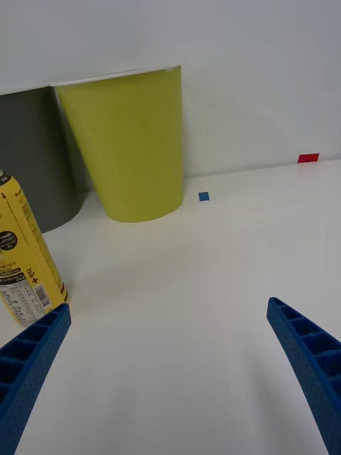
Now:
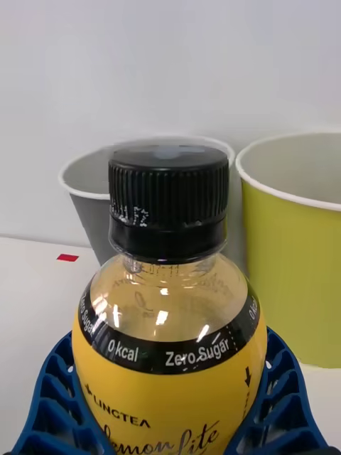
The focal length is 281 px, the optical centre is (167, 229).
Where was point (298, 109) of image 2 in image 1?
[102, 54]
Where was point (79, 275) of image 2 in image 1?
out of view
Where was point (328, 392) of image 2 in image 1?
[150, 230]
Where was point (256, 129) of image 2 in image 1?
[79, 71]
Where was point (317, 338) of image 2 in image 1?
[135, 195]
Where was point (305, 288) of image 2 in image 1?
[109, 151]
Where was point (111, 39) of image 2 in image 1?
out of view
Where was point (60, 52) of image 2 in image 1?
out of view
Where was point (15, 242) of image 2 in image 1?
out of view
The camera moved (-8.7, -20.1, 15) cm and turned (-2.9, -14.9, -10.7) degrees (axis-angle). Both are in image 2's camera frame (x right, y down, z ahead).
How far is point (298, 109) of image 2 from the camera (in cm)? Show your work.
Same point in image 1: (102, 54)
Lens distortion: small
Without the rotation = (102, 54) rotated by (2.9, 14.9, 10.7) degrees = (210, 33)
Shift in x = 210 - 298 = -88 px
Pixels from centre = 210 - 167 = 43 px
Depth = (focal length * move right - pixels from centre * move ahead) / shift = (281 * (-8.7) - 43 * 15) / (-88) = (-2444.7 - 645) / (-88) = -3089.7 / (-88) = 35.1 cm
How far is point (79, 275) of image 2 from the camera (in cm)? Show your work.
Same point in image 1: out of view, so can't triangulate
Estimated depth ~ 53.1 cm
